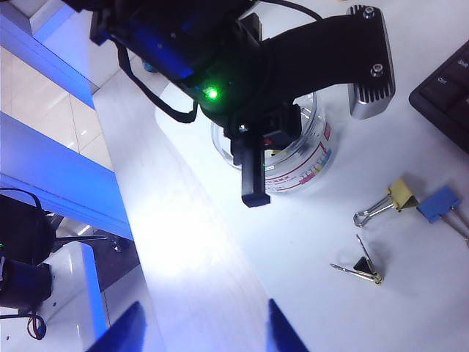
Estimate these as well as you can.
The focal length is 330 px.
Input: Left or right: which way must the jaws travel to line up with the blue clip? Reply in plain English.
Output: Relative to the end effector, the blue clip falls on the right.
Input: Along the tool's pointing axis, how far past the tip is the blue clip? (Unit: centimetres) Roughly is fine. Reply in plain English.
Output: Along the tool axis, the blue clip sits beyond the tool tip by 14 cm.
